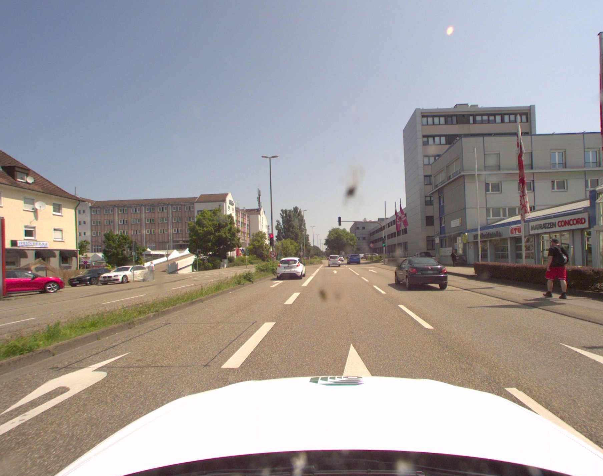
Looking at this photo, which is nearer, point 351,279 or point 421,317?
point 421,317

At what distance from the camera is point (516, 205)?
3372 cm

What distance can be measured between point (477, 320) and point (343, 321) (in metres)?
2.95

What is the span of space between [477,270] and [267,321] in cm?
1363

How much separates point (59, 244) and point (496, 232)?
45101 millimetres

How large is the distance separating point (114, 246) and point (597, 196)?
2355 inches

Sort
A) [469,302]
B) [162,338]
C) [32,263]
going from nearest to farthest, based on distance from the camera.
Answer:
[162,338] < [469,302] < [32,263]

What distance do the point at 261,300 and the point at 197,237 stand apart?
154 ft

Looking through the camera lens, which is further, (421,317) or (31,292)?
(31,292)

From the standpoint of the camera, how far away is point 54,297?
58.6ft

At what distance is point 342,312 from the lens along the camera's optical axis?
8.37 m

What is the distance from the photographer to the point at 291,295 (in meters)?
12.4

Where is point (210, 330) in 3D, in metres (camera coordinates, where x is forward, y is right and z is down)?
(6.85, -1.84, 1.92)

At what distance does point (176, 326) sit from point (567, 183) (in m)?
42.3

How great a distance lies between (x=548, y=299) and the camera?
8791mm

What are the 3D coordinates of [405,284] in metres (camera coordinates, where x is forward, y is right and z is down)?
(15.26, 5.12, 2.25)

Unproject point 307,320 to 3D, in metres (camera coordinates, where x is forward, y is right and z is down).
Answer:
(7.50, 0.17, 1.91)

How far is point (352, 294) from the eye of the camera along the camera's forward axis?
12.0 meters

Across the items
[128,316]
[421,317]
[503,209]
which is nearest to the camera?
[421,317]

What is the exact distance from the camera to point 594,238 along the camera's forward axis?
53.5 ft

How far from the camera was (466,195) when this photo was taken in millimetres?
34295

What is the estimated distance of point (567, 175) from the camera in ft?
109
